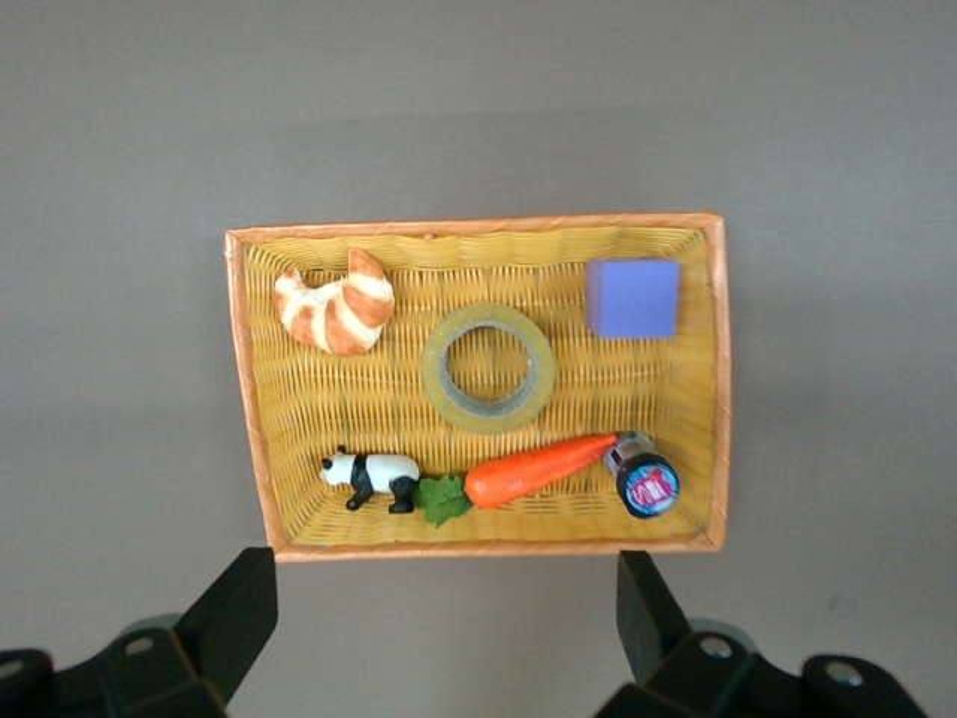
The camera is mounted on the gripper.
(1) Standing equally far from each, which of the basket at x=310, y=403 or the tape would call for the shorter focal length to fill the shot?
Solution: The basket
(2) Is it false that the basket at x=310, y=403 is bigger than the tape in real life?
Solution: No
